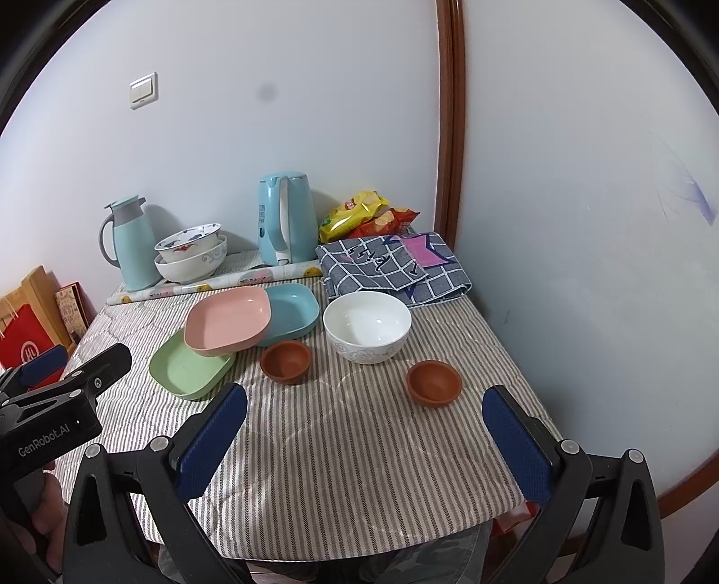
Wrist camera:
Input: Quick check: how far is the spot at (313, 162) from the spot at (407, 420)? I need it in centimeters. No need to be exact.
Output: ~61 cm
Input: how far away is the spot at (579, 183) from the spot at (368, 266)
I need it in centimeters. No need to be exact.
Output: Around 41 cm, point to point.
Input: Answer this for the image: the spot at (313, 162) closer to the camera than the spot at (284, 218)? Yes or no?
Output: no
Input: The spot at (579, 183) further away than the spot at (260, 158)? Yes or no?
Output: no
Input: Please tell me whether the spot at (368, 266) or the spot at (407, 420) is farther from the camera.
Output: It would be the spot at (368, 266).
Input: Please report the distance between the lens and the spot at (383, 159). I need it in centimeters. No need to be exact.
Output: About 65 cm from the camera.
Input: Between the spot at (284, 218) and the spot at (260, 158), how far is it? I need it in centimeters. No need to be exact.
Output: approx 22 cm
